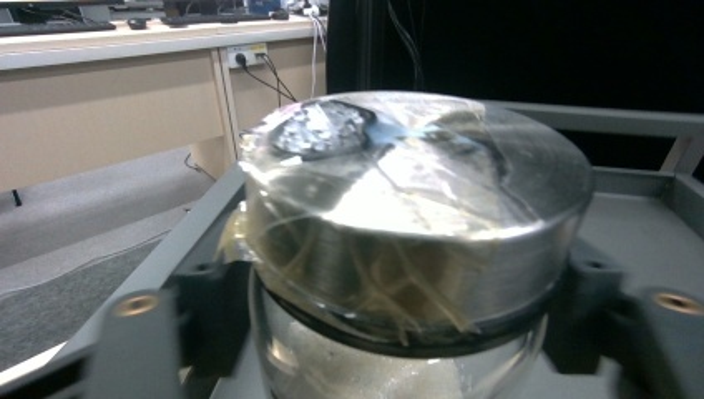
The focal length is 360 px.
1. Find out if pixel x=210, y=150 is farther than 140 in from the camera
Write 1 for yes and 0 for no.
0
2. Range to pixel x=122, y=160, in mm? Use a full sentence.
From the viewpoint of this photo, pixel x=122, y=160 is 1279 mm away.
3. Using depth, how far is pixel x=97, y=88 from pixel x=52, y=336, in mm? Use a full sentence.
The segment joining pixel x=97, y=88 and pixel x=52, y=336 has a length of 763 mm.
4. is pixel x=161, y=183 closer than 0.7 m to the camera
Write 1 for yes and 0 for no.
0
